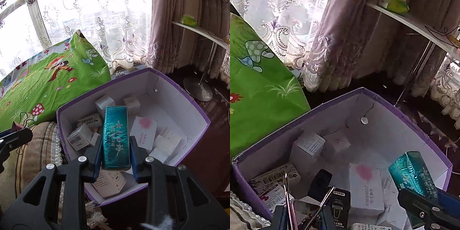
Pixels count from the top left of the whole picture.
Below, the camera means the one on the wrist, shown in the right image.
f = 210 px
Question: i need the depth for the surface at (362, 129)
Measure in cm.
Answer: 46.9 cm.

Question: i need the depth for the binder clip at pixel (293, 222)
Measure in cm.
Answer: 9.9 cm.

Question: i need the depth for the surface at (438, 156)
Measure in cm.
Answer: 37.3 cm.

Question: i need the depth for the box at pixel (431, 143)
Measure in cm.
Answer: 38.0 cm.

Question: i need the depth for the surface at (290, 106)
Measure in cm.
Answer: 31.9 cm.

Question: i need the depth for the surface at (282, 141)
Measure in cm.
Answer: 28.9 cm.

